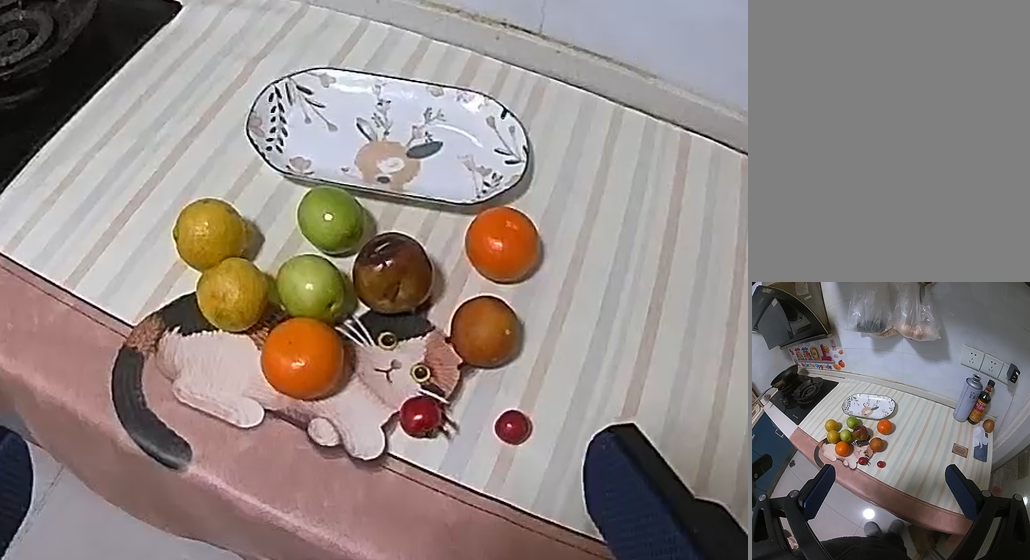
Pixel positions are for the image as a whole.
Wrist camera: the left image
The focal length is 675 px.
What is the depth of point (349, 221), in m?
0.57
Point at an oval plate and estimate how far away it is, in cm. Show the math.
Pixel: (491, 173)
Endpoints: (247, 114), (532, 161)
Size in pixels = √((532 - 247)² + (161 - 114)²) = 289 px
True size ≈ 28.6 cm
Depth = focal length × true size / size in pixels = 675 × 28.6 / 289 = 66.8 cm
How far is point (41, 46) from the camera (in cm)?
76.3
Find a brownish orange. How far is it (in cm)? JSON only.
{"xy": [486, 332], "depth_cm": 49.6}
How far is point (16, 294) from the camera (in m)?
0.58
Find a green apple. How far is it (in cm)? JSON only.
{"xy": [332, 219], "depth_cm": 56.6}
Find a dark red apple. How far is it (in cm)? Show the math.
Pixel: (392, 272)
Endpoints: (351, 272), (435, 272)
Size in pixels = 435 - 351 = 84 px
True size ≈ 6.8 cm
Depth = focal length × true size / size in pixels = 675 × 6.8 / 84 = 54.6 cm
